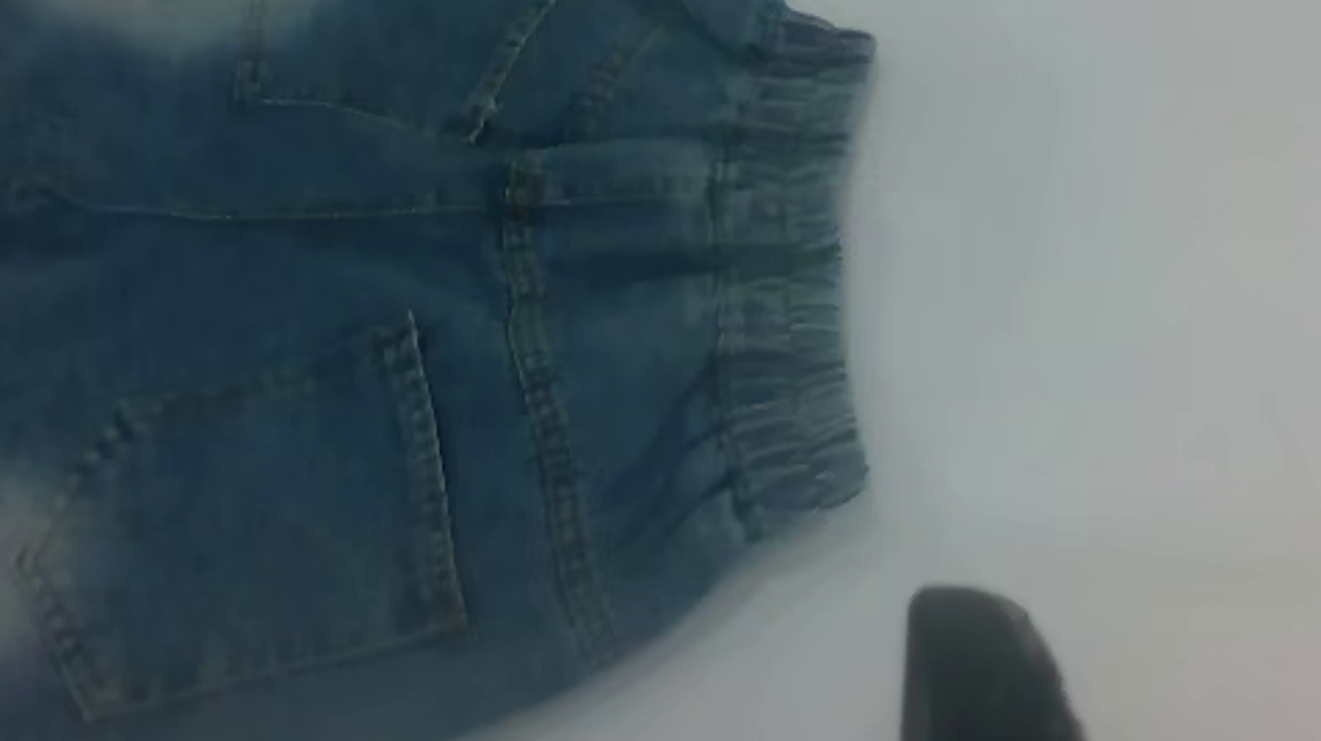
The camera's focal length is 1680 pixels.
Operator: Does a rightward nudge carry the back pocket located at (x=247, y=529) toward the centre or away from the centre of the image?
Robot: Toward the centre
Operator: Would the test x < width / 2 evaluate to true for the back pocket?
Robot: Yes
